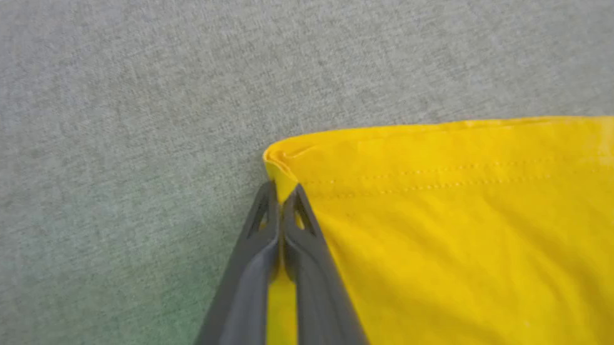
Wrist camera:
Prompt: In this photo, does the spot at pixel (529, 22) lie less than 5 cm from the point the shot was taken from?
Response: No

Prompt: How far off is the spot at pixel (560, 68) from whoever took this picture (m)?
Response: 0.114 m.

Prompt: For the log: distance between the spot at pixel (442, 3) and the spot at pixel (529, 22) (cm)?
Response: That's roughly 3.2 cm.

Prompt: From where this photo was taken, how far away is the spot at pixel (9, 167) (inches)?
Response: 3.5 in or so.

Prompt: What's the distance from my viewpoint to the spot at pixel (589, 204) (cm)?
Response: Estimated at 12.3 cm.

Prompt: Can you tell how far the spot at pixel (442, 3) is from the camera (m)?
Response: 0.111 m, roughly.

